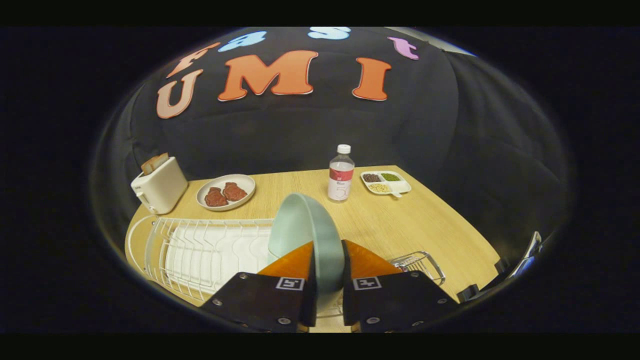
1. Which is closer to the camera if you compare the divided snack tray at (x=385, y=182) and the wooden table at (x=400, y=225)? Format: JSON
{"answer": "wooden table"}
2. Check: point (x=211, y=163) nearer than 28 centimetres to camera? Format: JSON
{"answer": false}
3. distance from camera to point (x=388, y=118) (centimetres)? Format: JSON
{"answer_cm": 60.6}
